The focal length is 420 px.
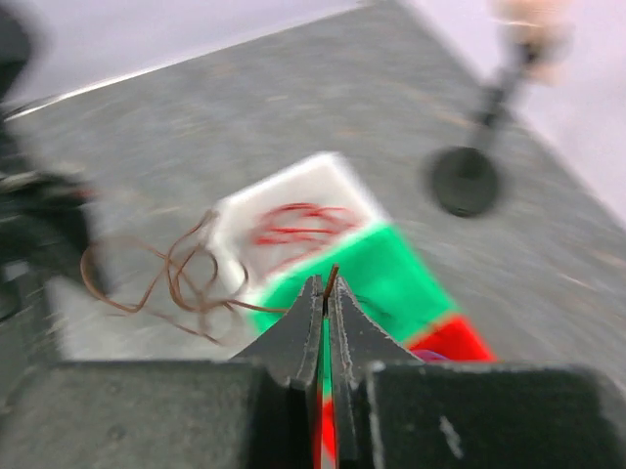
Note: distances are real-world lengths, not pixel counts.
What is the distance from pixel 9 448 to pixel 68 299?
0.56 metres

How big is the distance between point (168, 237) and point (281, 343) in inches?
19.76

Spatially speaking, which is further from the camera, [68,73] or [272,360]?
[68,73]

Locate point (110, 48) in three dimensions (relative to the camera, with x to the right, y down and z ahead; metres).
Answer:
(-0.341, -0.314, 0.723)

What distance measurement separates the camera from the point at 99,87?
2.252 feet

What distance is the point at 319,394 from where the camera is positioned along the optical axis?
0.06 meters

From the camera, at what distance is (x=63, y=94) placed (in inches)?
26.77

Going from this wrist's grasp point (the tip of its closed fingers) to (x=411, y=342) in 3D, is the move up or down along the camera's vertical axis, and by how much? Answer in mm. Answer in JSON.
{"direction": "down", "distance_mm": 88}

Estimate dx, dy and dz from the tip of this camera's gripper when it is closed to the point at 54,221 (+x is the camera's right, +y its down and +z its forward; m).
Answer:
(-0.196, -0.027, 0.170)

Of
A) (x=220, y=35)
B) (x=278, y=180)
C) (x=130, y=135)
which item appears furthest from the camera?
(x=220, y=35)

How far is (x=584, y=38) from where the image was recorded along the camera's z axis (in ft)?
1.73

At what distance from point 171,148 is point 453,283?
1.436 feet

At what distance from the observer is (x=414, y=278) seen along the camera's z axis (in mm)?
473

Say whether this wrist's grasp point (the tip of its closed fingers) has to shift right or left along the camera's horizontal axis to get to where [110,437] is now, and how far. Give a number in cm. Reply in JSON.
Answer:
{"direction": "left", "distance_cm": 2.0}

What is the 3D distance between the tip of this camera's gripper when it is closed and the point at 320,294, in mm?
28

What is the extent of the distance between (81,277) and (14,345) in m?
0.23

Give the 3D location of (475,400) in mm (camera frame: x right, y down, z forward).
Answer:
(12, 13, 31)

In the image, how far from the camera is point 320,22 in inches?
29.91

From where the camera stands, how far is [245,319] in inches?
19.73

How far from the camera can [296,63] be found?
710 mm

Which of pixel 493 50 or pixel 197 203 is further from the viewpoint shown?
pixel 493 50

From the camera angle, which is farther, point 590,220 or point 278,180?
point 590,220

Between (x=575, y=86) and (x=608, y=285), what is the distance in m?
0.28

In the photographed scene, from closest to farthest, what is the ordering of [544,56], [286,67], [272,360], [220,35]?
1. [272,360]
2. [544,56]
3. [286,67]
4. [220,35]

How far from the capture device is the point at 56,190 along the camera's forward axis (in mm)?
322

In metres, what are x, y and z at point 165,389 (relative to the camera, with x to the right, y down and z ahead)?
(-0.011, 0.012, 0.033)

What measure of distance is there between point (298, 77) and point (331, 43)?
101mm
